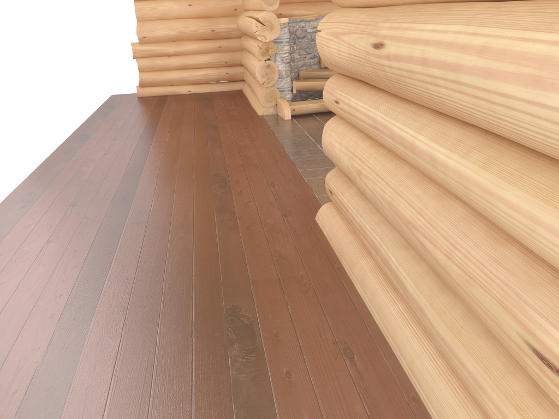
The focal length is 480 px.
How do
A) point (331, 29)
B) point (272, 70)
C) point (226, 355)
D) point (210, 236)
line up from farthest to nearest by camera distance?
point (272, 70) > point (210, 236) > point (331, 29) > point (226, 355)

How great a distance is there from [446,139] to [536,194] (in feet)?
1.89

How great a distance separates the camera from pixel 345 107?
10.3 ft

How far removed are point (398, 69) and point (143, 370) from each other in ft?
6.24

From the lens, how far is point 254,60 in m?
8.50

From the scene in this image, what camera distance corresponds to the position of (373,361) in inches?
94.8

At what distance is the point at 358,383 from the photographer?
2275 mm

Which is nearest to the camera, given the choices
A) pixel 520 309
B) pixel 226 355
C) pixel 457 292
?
pixel 520 309

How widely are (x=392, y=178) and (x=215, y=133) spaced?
4.94 meters

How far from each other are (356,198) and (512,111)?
1.89 meters

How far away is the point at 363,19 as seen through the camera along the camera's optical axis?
2718 mm

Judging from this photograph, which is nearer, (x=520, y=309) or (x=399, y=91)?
(x=520, y=309)

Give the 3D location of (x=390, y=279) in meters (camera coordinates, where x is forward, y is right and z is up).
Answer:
(2.68, 0.61, -0.39)

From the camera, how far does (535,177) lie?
1.45 metres

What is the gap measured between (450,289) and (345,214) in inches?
54.3

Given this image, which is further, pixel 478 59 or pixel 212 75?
pixel 212 75

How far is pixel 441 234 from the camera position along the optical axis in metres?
1.96

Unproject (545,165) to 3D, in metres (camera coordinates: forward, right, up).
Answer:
(1.47, 0.81, 0.13)

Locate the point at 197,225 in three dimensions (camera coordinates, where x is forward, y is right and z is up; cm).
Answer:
(406, -69, -14)

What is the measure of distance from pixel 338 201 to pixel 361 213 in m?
0.50

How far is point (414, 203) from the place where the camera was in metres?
2.22

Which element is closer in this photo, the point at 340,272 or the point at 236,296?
the point at 236,296

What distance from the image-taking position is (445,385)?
2063 mm
